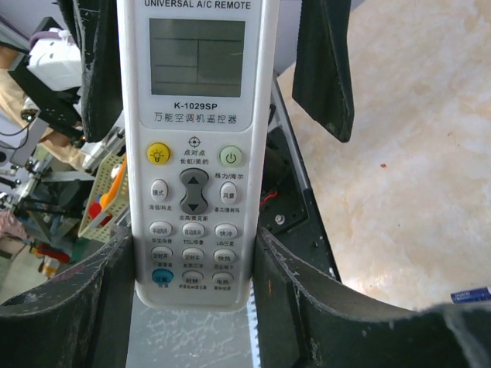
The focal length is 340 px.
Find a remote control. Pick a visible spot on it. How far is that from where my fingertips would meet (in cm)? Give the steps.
Where the fingertips would meet: at (197, 234), depth ≈ 14.9 cm
Remote control: at (195, 42), depth ≈ 10.3 cm
Ahead = object depth - fingertip depth = 10.3 - 14.9 = -4.6 cm
Right of the fingertips ≈ 0.1 cm
Down from the fingertips ≈ -6.5 cm
Distance = √(ahead² + right² + down²) = √((-4.6)² + 0.1² + (-6.5)²) = 8.0 cm
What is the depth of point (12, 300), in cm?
7.2
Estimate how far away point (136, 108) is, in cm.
11.1
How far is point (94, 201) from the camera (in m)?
0.92
